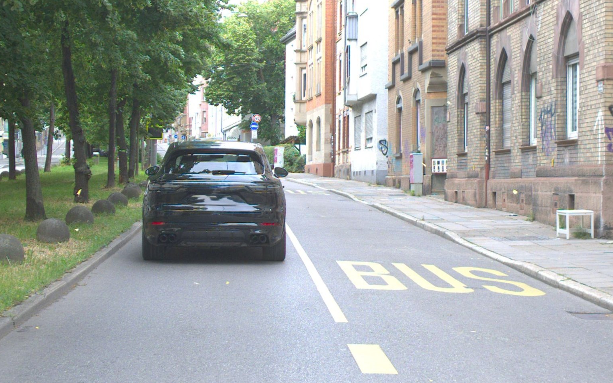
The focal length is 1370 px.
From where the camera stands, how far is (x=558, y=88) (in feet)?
93.9

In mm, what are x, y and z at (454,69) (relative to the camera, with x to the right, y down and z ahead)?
(4766, -3886, 44165)

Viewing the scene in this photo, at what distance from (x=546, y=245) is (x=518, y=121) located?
1211cm

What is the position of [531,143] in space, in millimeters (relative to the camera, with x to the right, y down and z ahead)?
(5287, -1118, 32249)

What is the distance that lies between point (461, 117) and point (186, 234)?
23.9 meters

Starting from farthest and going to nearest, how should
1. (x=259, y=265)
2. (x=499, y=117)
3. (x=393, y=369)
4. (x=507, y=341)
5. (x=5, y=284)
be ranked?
(x=499, y=117)
(x=259, y=265)
(x=5, y=284)
(x=507, y=341)
(x=393, y=369)

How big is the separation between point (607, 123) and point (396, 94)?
108ft

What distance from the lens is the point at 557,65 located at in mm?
28582

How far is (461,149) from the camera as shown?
40.8m

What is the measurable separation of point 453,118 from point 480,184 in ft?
25.6

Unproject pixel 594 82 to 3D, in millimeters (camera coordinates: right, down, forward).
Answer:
(5391, -2033, 25756)

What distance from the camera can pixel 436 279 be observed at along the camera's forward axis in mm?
17419

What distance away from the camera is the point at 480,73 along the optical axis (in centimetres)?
3778

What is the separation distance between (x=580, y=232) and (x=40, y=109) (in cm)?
997

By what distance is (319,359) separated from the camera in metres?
10.1

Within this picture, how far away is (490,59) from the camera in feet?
119

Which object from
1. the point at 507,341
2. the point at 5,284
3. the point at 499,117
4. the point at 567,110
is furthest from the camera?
the point at 499,117

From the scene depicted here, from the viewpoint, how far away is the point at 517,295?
51.9 ft

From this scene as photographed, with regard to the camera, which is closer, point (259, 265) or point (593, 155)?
point (259, 265)

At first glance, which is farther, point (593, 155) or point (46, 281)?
point (593, 155)

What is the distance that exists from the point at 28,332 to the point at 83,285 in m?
3.77

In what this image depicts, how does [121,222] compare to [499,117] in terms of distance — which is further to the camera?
[499,117]

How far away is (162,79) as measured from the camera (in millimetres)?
48640
